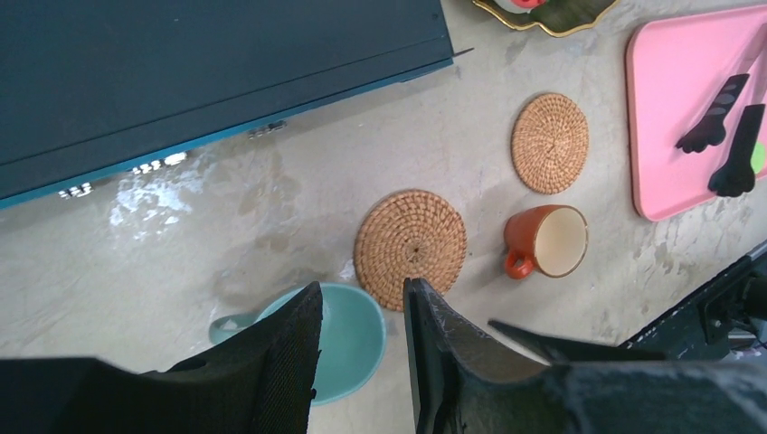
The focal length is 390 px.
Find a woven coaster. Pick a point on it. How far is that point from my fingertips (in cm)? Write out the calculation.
Where the fingertips would meet: pixel (368, 286), depth ≈ 14.8 cm
Woven coaster: pixel (411, 235), depth ≈ 33.5 cm
Forward = object depth − fingertip depth = 33.5 − 14.8 = 18.7 cm
Right of the fingertips ≈ 2.6 cm
Down from the fingertips ≈ -1.2 cm
Distance = √(forward² + right² + down²) = √(18.7² + 2.6² + (-1.2)²) = 18.9 cm
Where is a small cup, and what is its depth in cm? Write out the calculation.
Position in the image: (547, 231)
Edges: (506, 243), (587, 240)
Apparent size = √((587 − 506)² + (243 − 240)²) = 81 px
Actual size ≈ 7.1 cm
Distance = focal length × actual size ÷ apparent size = 390 × 7.1 ÷ 81 = 34.2 cm
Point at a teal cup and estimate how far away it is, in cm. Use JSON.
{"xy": [353, 334], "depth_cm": 28.9}
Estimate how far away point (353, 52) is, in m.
0.256
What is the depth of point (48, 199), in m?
0.238
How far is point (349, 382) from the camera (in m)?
0.276
